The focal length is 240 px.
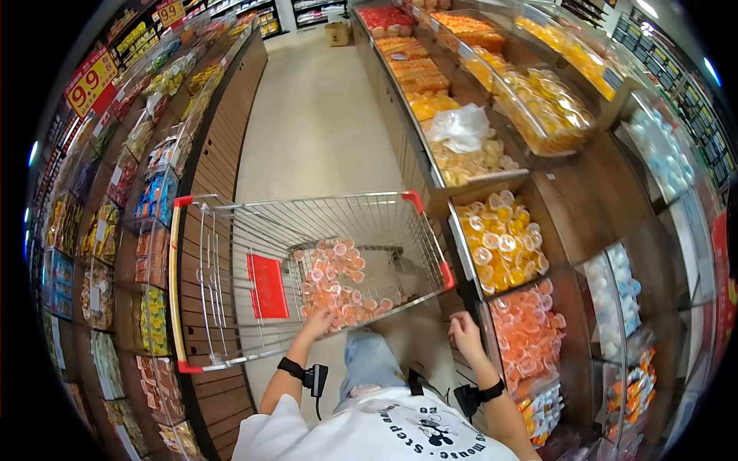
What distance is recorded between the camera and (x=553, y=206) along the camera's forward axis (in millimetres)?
590

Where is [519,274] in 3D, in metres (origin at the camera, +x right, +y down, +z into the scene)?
(0.405, 0.151, 0.619)

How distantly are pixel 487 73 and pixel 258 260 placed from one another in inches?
40.41

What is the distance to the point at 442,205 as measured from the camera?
0.680 meters

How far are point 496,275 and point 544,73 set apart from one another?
2.322 feet

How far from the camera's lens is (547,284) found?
619mm

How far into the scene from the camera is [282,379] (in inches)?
13.13

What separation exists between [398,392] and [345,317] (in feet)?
1.618

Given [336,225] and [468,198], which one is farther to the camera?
[336,225]

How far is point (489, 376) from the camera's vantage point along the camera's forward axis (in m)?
0.352

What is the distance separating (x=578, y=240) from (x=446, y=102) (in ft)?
2.628

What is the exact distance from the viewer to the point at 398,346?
1.289 meters

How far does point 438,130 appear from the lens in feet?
2.287

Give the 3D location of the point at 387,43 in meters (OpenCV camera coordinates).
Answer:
(0.016, -1.080, 1.115)

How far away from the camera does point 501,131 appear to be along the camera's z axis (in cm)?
75.0

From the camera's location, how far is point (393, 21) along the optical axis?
1.108 meters

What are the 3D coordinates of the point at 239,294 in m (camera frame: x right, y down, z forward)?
(-0.961, 0.468, 1.300)

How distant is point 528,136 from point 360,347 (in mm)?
937

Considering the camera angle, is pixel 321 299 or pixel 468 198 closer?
pixel 468 198

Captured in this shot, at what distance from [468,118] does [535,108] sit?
0.788 ft
